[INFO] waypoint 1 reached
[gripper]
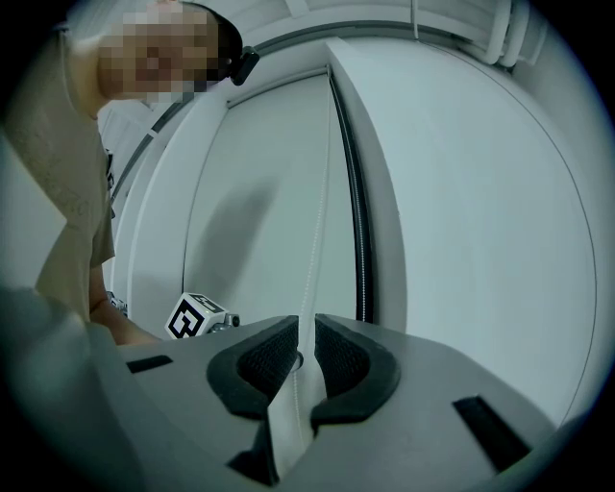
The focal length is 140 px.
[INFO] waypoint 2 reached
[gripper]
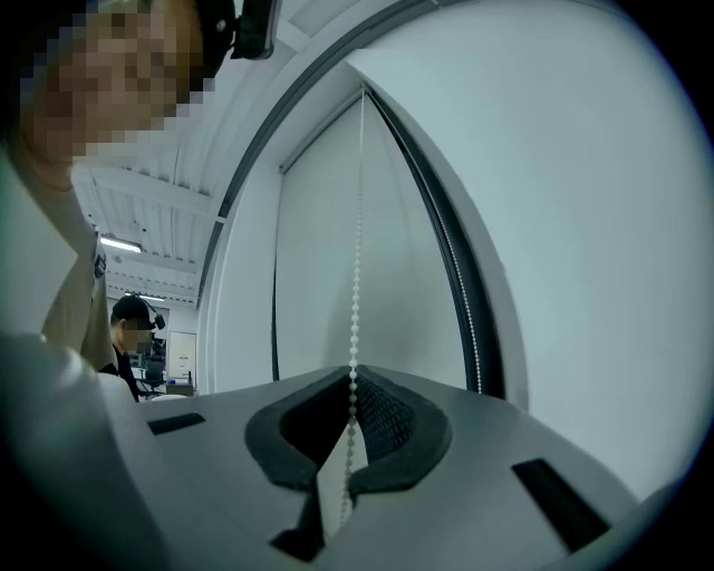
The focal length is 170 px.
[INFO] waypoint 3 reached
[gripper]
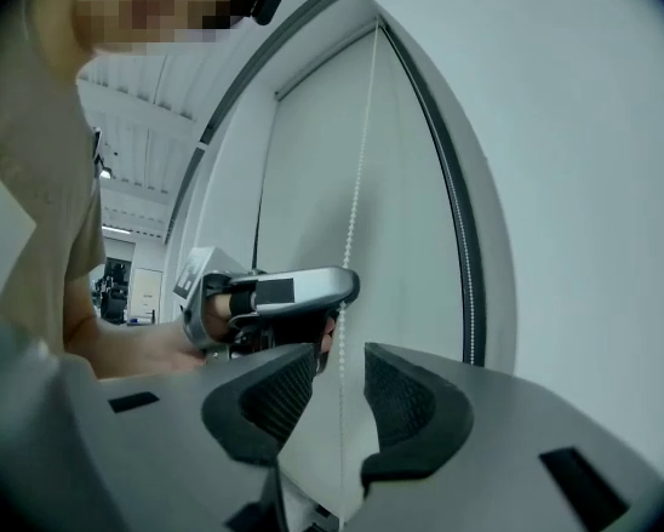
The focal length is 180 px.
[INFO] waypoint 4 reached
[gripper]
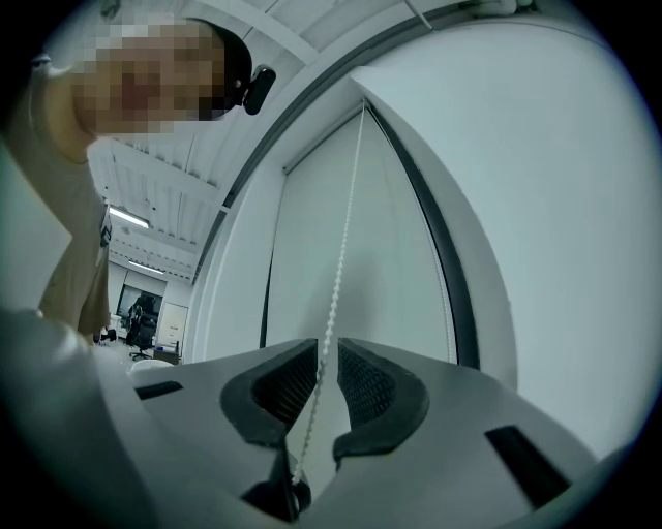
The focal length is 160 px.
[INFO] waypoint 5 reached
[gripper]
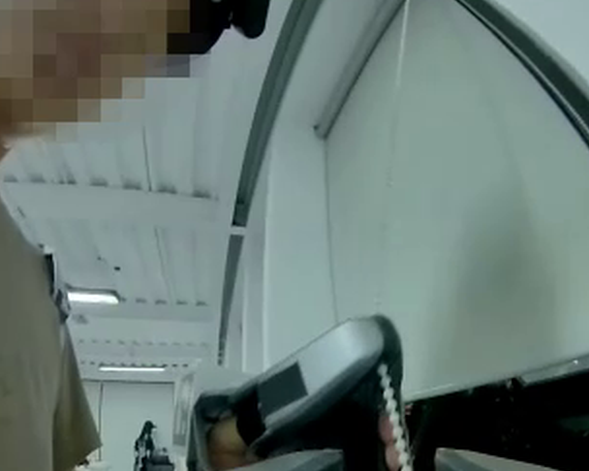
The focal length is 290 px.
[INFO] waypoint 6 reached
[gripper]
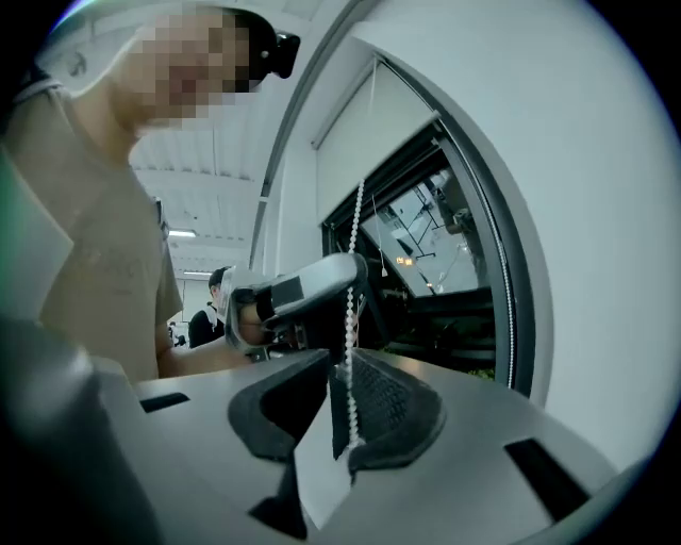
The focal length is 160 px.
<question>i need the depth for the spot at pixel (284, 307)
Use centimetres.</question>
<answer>Around 13.0 centimeters.</answer>
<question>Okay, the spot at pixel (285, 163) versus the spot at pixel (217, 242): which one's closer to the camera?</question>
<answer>It's the spot at pixel (285, 163).</answer>
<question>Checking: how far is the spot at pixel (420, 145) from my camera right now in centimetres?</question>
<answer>42.0 centimeters.</answer>
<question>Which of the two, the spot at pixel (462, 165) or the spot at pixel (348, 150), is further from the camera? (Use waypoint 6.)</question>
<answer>The spot at pixel (348, 150) is more distant.</answer>
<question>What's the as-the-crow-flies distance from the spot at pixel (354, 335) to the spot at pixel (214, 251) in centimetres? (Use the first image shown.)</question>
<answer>About 57.0 centimeters.</answer>
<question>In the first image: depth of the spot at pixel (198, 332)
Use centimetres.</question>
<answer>Somewhere near 14.3 centimeters.</answer>
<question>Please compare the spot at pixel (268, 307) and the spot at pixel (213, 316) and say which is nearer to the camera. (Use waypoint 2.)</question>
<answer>The spot at pixel (268, 307).</answer>
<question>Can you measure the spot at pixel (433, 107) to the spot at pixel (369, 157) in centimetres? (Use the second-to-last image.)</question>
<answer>I get 28.8 centimeters.</answer>
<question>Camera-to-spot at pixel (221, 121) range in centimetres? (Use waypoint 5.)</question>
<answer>I'd say 171.6 centimeters.</answer>
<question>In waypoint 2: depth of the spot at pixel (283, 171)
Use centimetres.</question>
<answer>About 102.4 centimeters from the camera.</answer>
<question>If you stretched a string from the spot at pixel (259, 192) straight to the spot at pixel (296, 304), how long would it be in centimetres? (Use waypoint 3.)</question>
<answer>About 86.3 centimeters apart.</answer>
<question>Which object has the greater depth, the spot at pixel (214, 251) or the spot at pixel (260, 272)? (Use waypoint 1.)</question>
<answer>The more distant is the spot at pixel (214, 251).</answer>
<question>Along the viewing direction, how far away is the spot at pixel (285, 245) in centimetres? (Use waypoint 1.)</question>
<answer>Looks like 41.5 centimeters.</answer>
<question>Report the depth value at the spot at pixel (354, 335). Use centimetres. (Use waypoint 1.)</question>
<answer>Depth: 6.8 centimeters.</answer>
